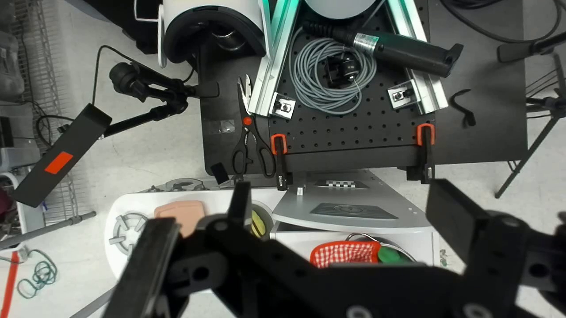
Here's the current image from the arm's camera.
| viewer distance to the surface at (366, 214) (meters) | 0.51 |
| extra camera distance the surface at (537, 174) compared to the surface at (272, 124) (meters) | 0.58 |
| the surface at (61, 255) observed depth (meters) | 1.57 |
| distance from camera to the surface at (167, 130) (meters) | 1.44 |
| the surface at (61, 245) distance from viewpoint (meters) | 1.56 |
